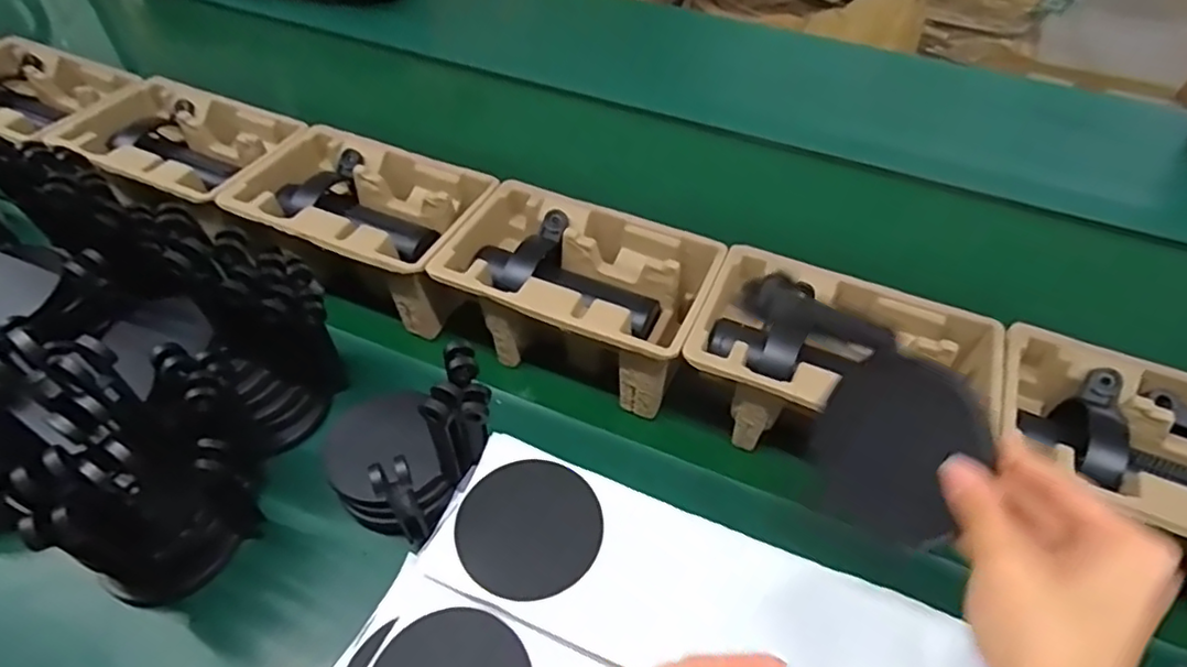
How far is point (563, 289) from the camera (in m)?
0.564
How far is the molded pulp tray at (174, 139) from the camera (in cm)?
71.5
